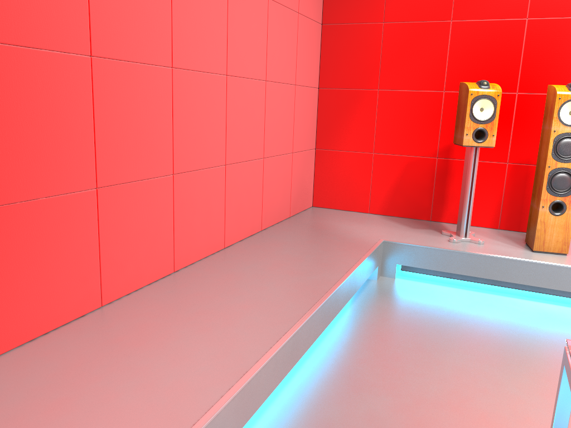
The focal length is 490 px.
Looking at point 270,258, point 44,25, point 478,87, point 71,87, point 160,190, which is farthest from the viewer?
point 478,87

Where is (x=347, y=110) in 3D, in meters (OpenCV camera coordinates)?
(0.50, -0.84, 4.03)

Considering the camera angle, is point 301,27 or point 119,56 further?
point 301,27

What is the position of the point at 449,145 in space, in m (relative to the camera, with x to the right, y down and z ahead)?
(1.24, -0.52, 3.76)

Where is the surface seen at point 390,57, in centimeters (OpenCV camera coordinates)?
(81, -121, 381)

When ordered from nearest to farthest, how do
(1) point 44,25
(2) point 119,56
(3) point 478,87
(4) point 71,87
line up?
(1) point 44,25
(4) point 71,87
(2) point 119,56
(3) point 478,87

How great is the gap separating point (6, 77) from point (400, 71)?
2939 mm

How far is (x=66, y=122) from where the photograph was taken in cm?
177

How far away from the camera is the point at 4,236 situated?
160cm

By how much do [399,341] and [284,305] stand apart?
25.7 inches

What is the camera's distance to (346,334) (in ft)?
8.06

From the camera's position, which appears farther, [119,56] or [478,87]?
[478,87]

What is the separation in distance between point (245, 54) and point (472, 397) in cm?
215

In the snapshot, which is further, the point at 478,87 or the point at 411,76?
the point at 411,76

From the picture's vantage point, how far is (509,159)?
3.61 metres

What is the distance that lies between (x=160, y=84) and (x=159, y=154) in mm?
315

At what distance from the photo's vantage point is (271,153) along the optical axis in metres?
3.41

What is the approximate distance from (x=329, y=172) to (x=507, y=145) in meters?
1.38

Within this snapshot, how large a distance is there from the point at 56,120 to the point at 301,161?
2388 mm

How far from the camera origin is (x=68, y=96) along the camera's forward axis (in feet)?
5.81

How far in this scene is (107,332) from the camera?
1833mm

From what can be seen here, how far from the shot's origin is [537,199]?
313cm

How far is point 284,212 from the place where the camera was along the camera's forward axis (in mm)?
3742
